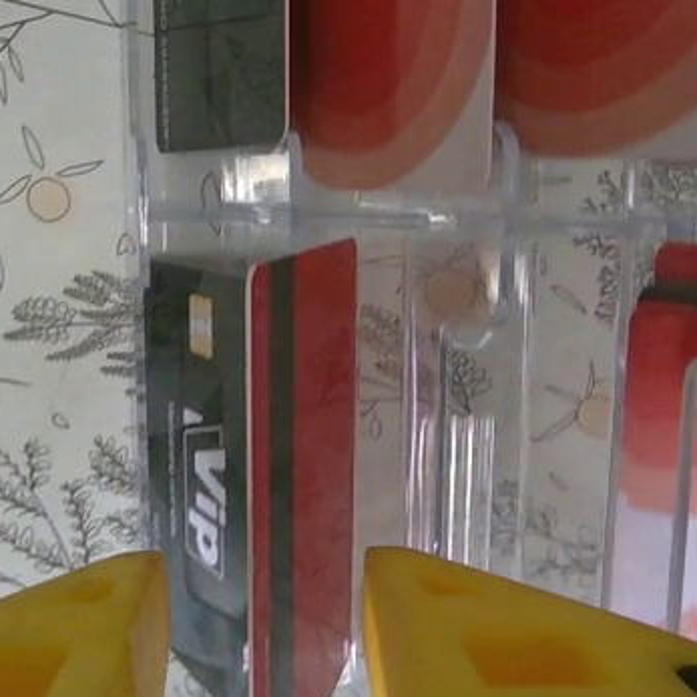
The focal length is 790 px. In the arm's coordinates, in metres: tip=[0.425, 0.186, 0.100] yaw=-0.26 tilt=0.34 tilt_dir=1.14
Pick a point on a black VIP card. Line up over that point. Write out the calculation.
Black VIP card: at (201, 469)
Spot straight below the gripper: (247, 463)
Error right in the picture ≈ -0.008 m
Error up in the picture ≈ -0.005 m
Picture right, in the arm's axes = (cos(yaw), sin(yaw)) = (cos(-0.26), sin(-0.26)) = (0.966, -0.257)
Picture up, in the arm's axes = (-sin(yaw), cos(yaw)) = (0.257, 0.966)
Move = error right · picture right + error up · picture up = -0.008 · (0.966, -0.257) + (-0.005) · (0.257, 0.966) = (-0.009, -0.003) m
New position = tip + move = (0.425, 0.186) + (-0.009, -0.003) = (0.416, 0.183) m
Length of the move = √((-0.009)² + (-0.003)²) = 0.009 m
Lined up already (within 0.02 m)? 0.009 < 0.02, so yes
